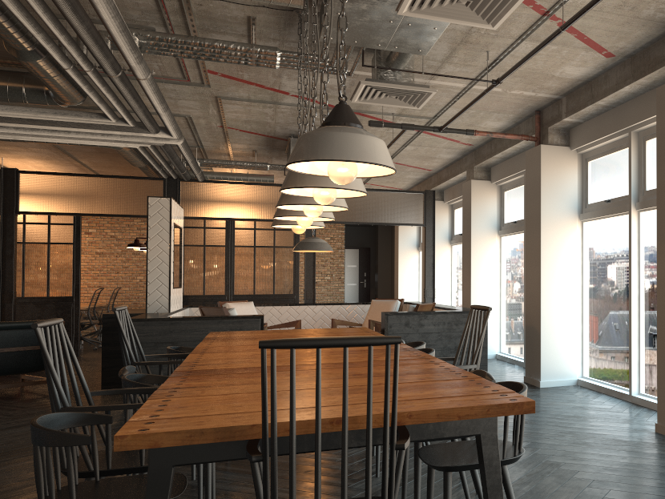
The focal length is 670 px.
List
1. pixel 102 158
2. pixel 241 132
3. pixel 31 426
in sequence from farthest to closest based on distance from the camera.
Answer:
pixel 102 158 > pixel 241 132 > pixel 31 426

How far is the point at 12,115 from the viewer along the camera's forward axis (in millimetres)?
7555

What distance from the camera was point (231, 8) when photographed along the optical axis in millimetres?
5227

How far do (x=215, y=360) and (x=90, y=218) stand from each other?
13079 millimetres

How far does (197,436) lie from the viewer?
6.41 feet

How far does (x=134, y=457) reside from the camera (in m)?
3.09

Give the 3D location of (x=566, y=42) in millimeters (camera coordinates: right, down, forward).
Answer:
(1808, -1684, 5114)

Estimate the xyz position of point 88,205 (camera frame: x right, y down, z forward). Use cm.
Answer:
(-332, -62, 1132)

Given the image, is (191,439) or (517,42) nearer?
(191,439)

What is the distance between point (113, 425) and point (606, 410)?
4.10 metres

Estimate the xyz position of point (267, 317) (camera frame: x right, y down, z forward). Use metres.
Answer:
(-0.89, 1.01, 10.72)

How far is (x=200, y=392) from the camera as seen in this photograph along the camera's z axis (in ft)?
8.52

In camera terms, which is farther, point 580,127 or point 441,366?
point 580,127

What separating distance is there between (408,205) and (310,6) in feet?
22.8

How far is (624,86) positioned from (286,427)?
15.4 ft

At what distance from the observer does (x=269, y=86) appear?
718 centimetres

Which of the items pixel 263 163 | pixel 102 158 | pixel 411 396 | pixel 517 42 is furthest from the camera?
pixel 102 158

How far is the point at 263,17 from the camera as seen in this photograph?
5.33 m

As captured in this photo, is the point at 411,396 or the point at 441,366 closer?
the point at 411,396

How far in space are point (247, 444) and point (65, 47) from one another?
3964 millimetres

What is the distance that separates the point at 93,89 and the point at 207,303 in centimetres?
640

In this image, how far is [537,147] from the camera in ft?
23.4

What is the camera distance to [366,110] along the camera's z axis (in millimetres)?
7890
